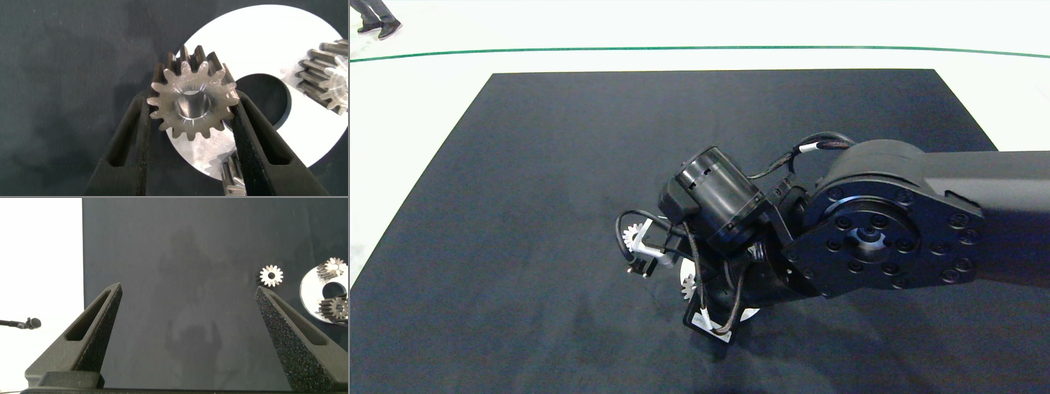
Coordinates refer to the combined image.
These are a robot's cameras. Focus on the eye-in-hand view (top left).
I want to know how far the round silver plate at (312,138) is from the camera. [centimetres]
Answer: 17.2 cm.
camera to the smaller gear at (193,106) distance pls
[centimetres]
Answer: It's 11.3 cm away.
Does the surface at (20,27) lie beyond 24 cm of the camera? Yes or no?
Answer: No
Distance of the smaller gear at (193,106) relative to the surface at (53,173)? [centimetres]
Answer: It's about 16.8 cm.
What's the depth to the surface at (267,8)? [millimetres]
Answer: Approximately 144 mm.
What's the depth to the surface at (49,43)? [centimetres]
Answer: That's 16.8 cm.
